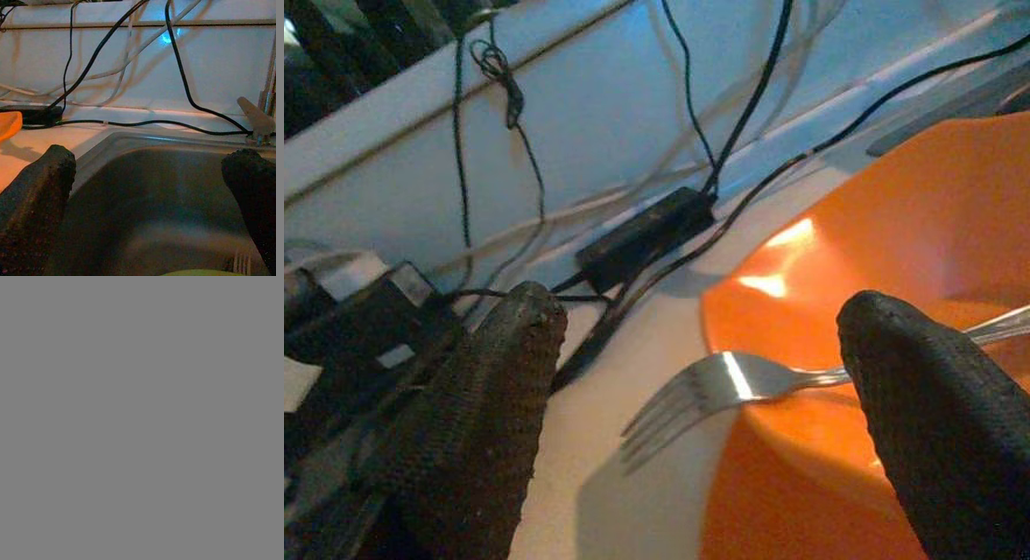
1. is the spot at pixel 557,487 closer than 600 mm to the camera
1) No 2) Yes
2)
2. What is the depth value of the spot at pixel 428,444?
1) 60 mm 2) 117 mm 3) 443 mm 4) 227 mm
1)
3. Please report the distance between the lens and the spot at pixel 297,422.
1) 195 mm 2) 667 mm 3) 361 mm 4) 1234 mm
3)
